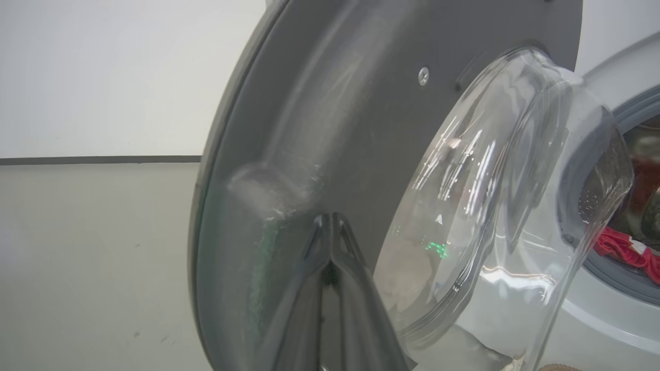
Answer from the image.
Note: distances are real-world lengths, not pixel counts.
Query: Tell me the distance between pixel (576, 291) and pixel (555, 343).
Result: Straight line: 4.4 inches.
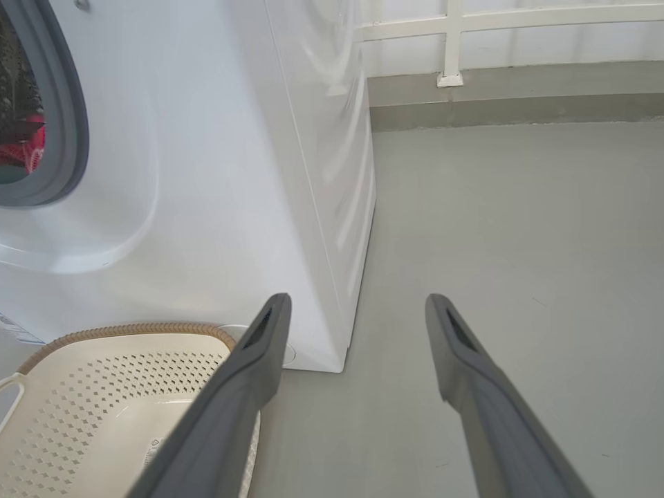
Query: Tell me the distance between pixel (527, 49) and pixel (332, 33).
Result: Straight line: 31.3 inches.
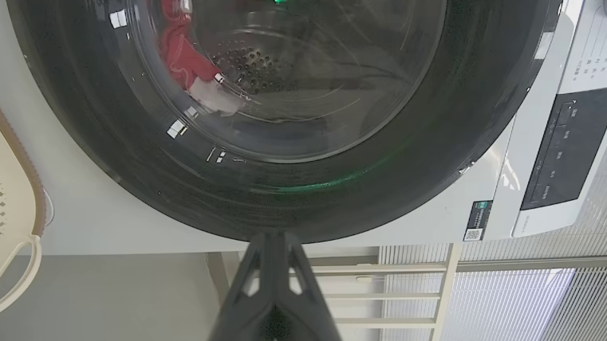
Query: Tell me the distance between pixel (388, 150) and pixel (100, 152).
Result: Straight line: 11.7 inches.
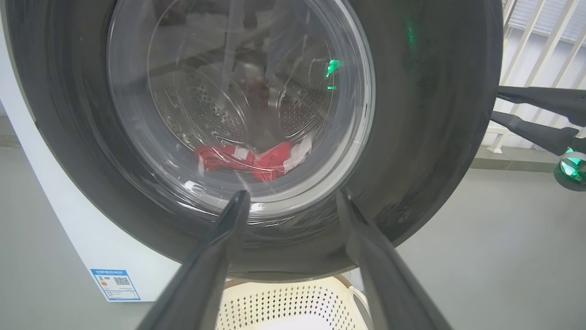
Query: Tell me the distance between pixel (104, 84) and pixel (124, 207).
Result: Straight line: 6.2 inches.
